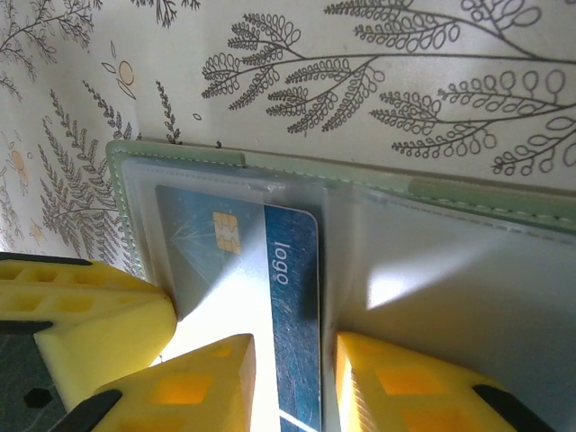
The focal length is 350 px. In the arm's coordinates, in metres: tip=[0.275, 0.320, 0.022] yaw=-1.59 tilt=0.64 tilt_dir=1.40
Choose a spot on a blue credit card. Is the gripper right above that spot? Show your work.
Blue credit card: at (292, 271)
Where the gripper would land: (304, 340)
Gap right in the image ≈ -0.003 m
Gap up in the image ≈ 0.021 m
Image right, in the arm's axes = (cos(yaw), sin(yaw)) = (cos(-1.59), sin(-1.59)) = (-0.019, -1.000)
Image up, in the arm's axes = (-sin(yaw), cos(yaw)) = (1.000, -0.019)
Move = gap right * image right + gap up * image up = -0.003 * (-0.019, -1.000) + 0.021 * (1.000, -0.019) = (0.021, 0.003) m
Goal = tip + move = (0.275, 0.320) + (0.021, 0.003) = (0.296, 0.323) m
Distance to move = sqrt(0.021^2 + 0.003^2) = 0.021 m
Lined up (within 0.02 m)? 0.021 >= 0.02, so no
